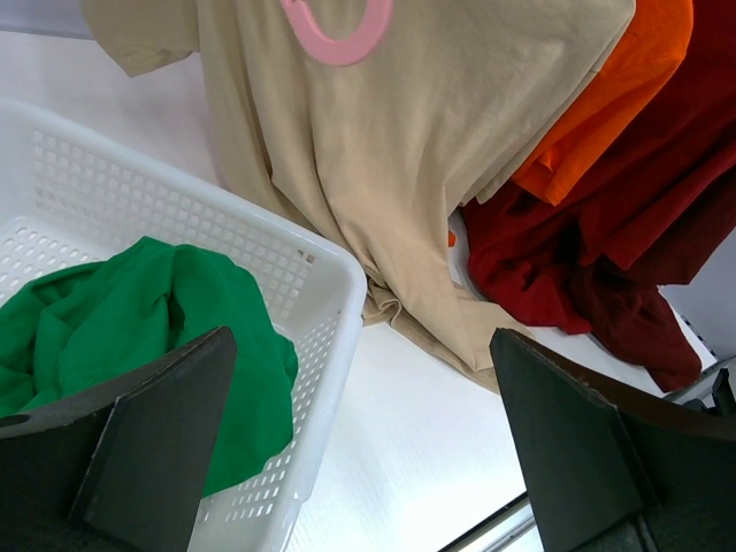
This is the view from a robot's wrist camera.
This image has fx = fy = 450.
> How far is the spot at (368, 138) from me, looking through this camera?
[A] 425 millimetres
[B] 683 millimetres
A
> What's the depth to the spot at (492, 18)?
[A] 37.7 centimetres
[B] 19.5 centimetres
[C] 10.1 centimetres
A
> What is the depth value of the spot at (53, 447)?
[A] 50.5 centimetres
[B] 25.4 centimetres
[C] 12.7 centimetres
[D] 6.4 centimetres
D
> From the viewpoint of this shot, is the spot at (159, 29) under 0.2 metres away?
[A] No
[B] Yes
A
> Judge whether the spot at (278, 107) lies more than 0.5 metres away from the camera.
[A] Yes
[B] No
B
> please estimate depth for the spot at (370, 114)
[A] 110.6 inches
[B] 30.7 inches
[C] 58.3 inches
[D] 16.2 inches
D
